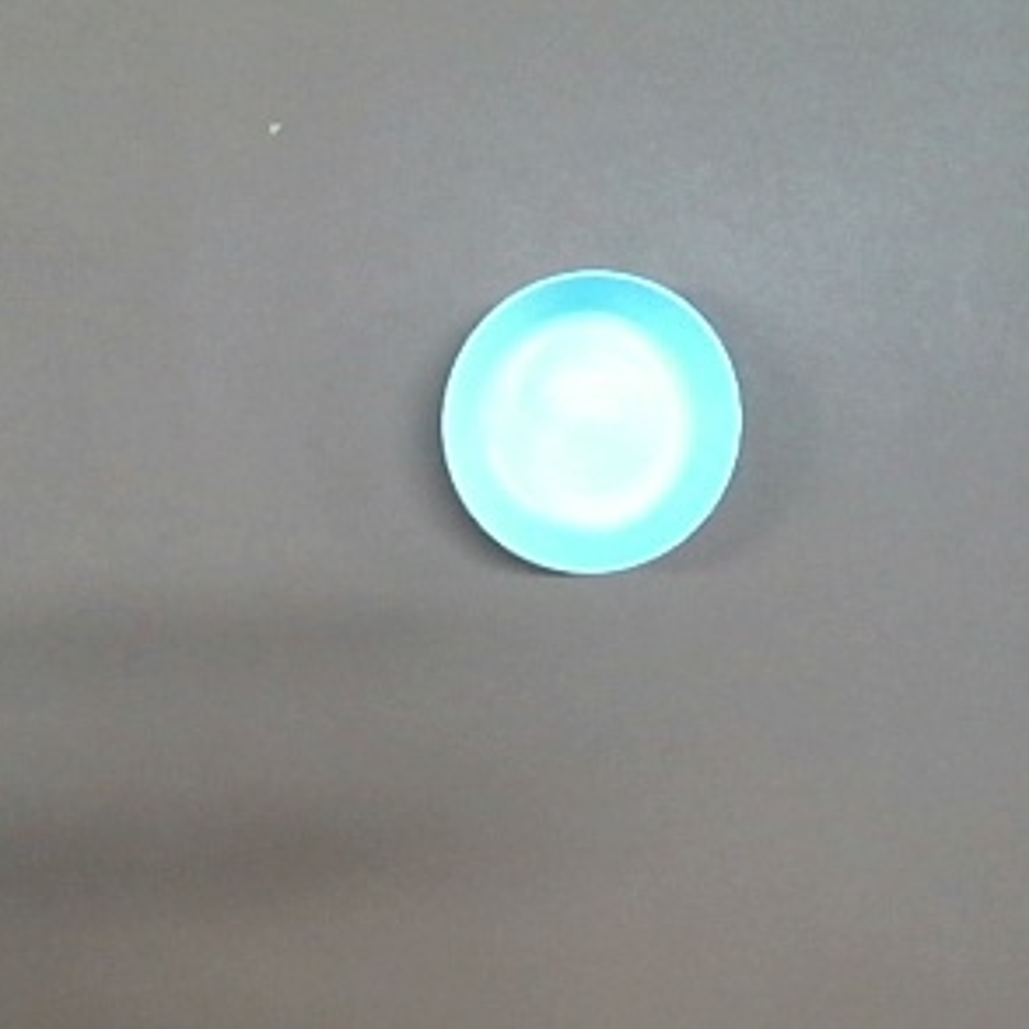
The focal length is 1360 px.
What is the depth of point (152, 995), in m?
0.64
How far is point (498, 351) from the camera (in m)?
0.56
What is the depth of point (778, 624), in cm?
59.9
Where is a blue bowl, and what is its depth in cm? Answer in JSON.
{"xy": [593, 418], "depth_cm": 57.8}
